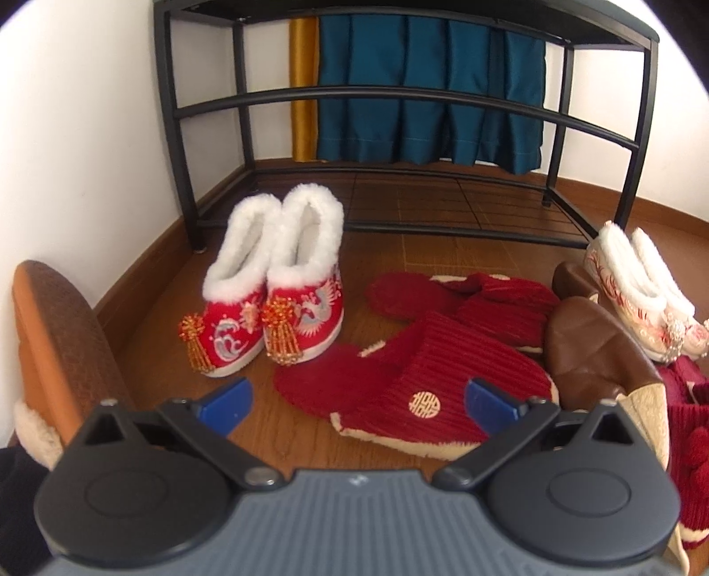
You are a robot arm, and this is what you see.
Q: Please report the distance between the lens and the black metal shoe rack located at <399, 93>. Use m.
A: 0.367 metres
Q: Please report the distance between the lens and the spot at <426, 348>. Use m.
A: 0.310 metres
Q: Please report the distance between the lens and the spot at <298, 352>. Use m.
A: 0.310 metres
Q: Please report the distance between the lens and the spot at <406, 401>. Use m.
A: 0.279 metres
